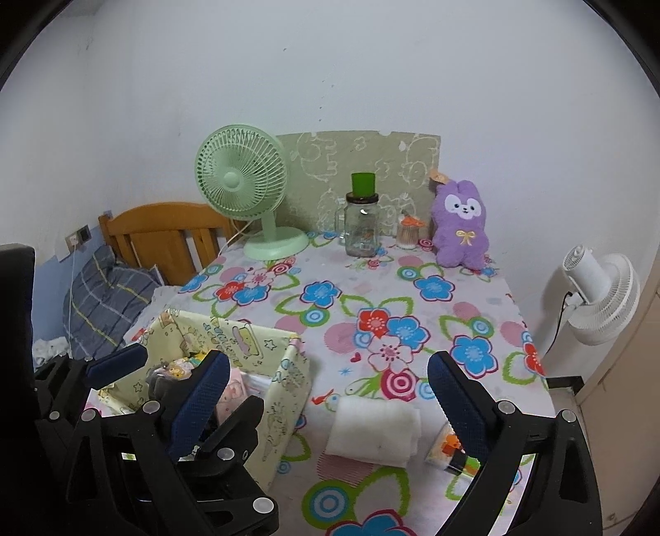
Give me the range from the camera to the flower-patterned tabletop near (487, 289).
0.45 m
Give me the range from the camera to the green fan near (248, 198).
0.48 m
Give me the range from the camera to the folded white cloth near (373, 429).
0.23 m
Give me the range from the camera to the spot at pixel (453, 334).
0.36 m
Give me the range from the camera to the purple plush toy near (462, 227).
0.49 m
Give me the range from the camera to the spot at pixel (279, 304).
0.45 m
